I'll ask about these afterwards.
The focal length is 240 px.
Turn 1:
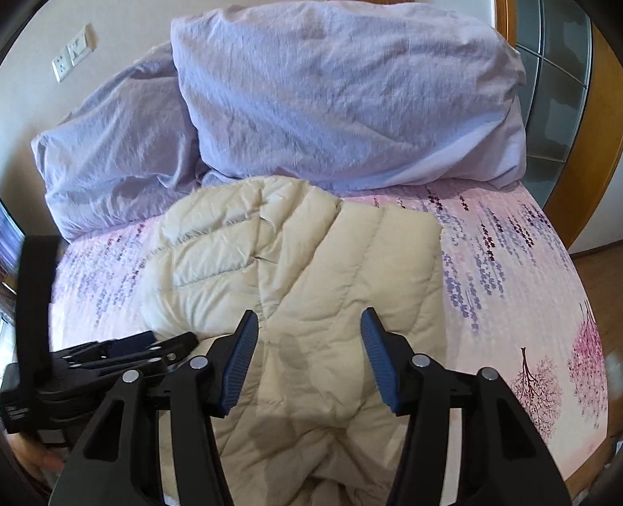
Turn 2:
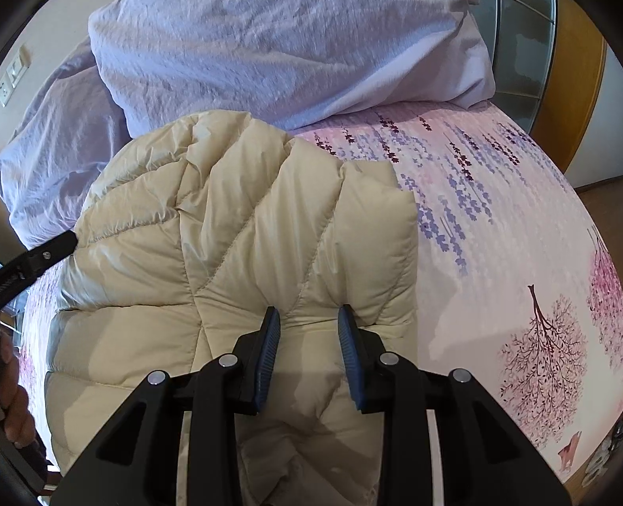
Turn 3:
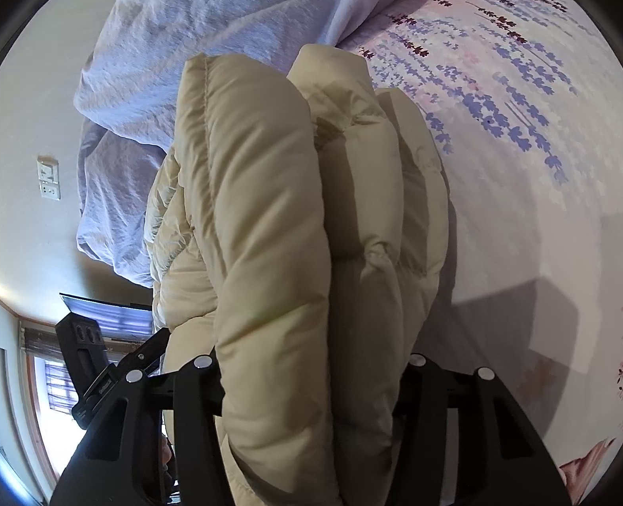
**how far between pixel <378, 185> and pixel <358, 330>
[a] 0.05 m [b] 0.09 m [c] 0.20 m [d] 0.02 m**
[a] 0.05 m

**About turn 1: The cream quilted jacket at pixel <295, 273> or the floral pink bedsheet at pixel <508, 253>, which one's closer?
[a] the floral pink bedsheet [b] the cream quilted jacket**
[b] the cream quilted jacket

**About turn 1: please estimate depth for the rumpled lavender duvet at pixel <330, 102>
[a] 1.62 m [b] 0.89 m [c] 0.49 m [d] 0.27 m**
[d] 0.27 m

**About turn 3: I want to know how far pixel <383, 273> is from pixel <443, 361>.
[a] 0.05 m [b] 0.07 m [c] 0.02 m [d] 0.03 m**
[b] 0.07 m

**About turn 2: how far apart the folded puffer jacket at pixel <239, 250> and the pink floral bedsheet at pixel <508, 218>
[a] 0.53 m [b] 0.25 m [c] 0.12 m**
[b] 0.25 m

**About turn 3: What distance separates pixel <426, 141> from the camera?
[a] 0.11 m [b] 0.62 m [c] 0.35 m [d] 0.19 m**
[a] 0.11 m

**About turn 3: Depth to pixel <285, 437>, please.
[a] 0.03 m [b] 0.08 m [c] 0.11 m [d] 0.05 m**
[d] 0.05 m

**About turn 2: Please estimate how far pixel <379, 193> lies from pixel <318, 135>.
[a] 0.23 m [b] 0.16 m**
[a] 0.23 m

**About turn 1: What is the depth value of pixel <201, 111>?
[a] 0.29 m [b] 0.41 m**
[a] 0.29 m

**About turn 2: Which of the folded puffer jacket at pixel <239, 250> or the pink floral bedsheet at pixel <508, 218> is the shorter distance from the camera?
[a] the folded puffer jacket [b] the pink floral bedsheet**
[a] the folded puffer jacket

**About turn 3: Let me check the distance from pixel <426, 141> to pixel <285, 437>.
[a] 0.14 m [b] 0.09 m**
[a] 0.14 m

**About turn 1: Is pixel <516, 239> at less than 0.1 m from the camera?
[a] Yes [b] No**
[b] No

